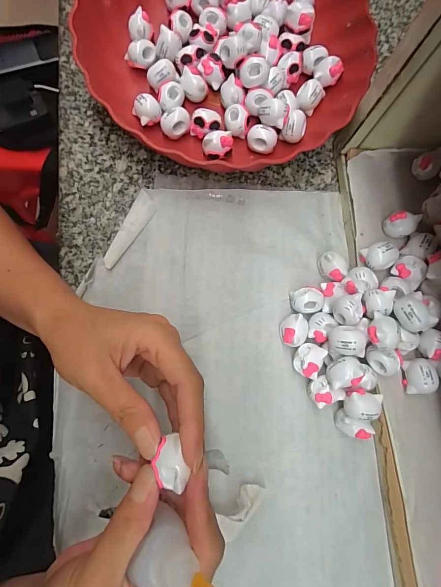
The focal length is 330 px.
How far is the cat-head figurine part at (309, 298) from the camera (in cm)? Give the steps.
Opposite edges: (289, 299), (324, 299)
Physical size ≈ 2.8 cm
Size in the image = 324 − 289 = 35 px
Distance from the camera = focal length × physical size / size in the image = 330 × 2.8 / 35 = 26.4 cm
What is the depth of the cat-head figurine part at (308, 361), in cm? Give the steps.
Opposite edges: (316, 344), (301, 375)
Physical size ≈ 2.7 cm
Size in the image = √((316 − 301)² + (375 − 344)²) = 34 px
Distance from the camera = focal length × physical size / size in the image = 330 × 2.7 / 34 = 26.2 cm
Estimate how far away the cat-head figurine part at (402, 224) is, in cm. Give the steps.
Opposite edges: (382, 223), (419, 223)
Physical size ≈ 2.9 cm
Size in the image = 419 − 382 = 37 px
Distance from the camera = focal length × physical size / size in the image = 330 × 2.9 / 37 = 25.9 cm
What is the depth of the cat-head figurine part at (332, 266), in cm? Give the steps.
Opposite edges: (332, 251), (332, 281)
Physical size ≈ 2.5 cm
Size in the image = 281 − 251 = 30 px
Distance from the camera = focal length × physical size / size in the image = 330 × 2.5 / 30 = 27.5 cm
